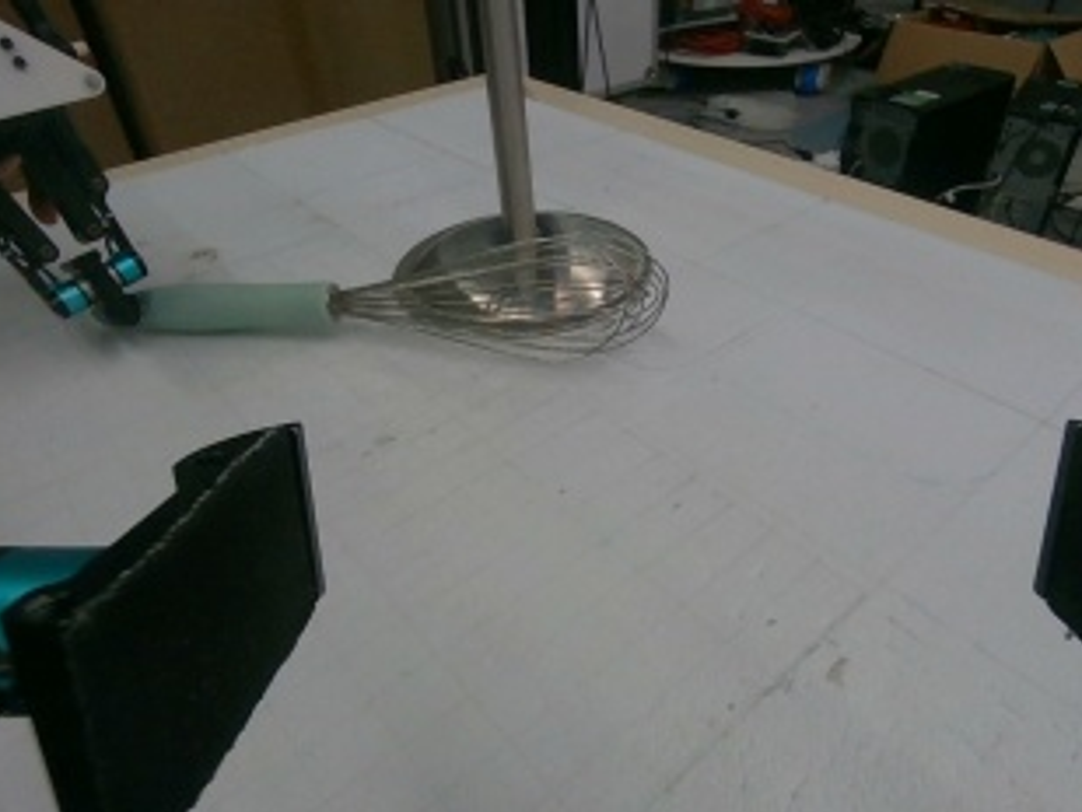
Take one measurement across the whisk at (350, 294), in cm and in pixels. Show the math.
Actual size ~ 27.8 cm
Endpoints: (138, 294), (667, 294)
Size in pixels = 667 - 138 = 529 px
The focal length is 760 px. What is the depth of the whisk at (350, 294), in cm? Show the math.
Distance = focal length * actual size / size in pixels = 760 * 27.8 / 529 = 39.9 cm
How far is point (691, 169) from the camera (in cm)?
55.1
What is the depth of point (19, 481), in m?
0.31
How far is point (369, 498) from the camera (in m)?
0.29
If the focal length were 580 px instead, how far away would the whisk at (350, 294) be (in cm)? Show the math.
Distance = focal length * actual size / size in pixels = 580 * 27.8 / 529 = 30.5 cm
